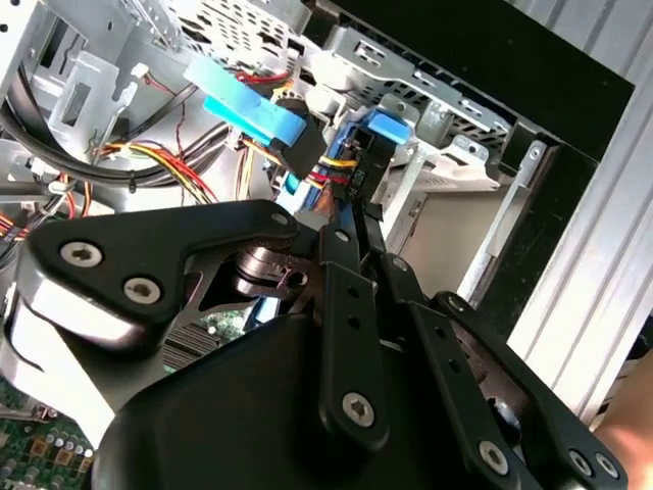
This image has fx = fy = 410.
Can you tell how far point (342, 70) is from the camera (cm)?
18.3 cm
please estimate depth for point (508, 422)
I need it in cm.
9.7 cm
From point (508, 422), how far is point (278, 288) (cm)?
6.8 cm
Which is farther from the spot the photo was taken from, point (483, 63) or point (270, 227)?
point (483, 63)
Please compute the straight-line distance between point (483, 63) and point (368, 226). I need it in cm.
7.8 cm
Give the 3D distance separating point (108, 330) and point (342, 70). I need it in cm.
15.6 cm
Work out whether point (278, 288) or point (368, 226) is the more distant one.
point (368, 226)
